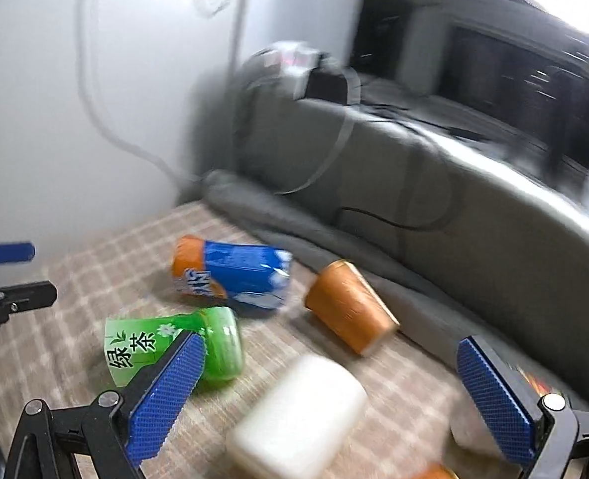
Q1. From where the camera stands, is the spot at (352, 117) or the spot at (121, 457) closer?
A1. the spot at (121, 457)

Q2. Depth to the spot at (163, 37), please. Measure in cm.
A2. 35.7 centimeters

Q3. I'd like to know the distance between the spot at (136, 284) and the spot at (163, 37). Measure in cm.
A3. 35.6 centimeters

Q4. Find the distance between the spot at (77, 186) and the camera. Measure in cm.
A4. 38.4 centimeters

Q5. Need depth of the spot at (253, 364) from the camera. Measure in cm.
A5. 28.2 centimeters

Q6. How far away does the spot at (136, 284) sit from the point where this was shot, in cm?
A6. 33.9 centimeters

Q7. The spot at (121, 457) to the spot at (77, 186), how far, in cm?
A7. 46.9 centimeters

